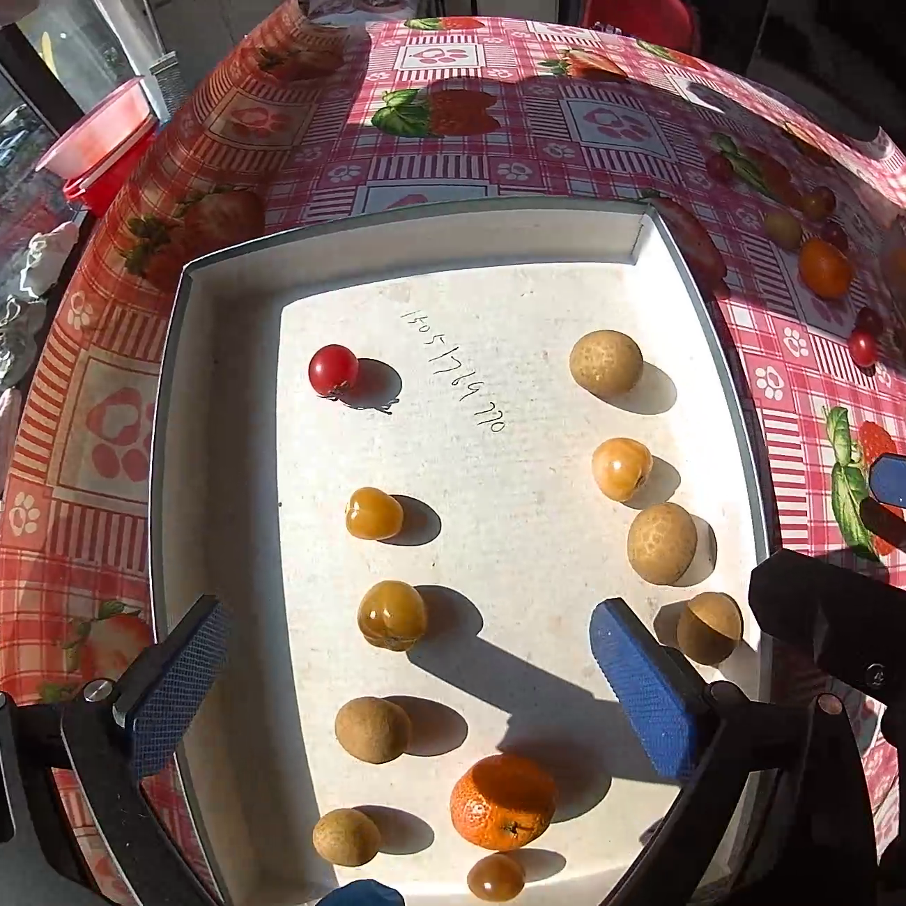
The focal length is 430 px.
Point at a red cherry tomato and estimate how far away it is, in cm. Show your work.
Position in the image: (334, 369)
Opposite edges: (310, 382), (356, 357)
Apparent size = √((356 − 310)² + (382 − 357)²) = 52 px
Physical size ≈ 1.9 cm
Depth = focal length × physical size / apparent size = 430 × 1.9 / 52 = 15.7 cm
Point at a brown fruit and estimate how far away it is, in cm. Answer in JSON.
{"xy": [372, 727], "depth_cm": 12.1}
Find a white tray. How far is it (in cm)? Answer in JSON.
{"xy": [260, 463], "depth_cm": 16.5}
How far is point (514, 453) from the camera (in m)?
0.155
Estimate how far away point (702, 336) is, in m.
0.128
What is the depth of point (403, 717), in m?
0.128
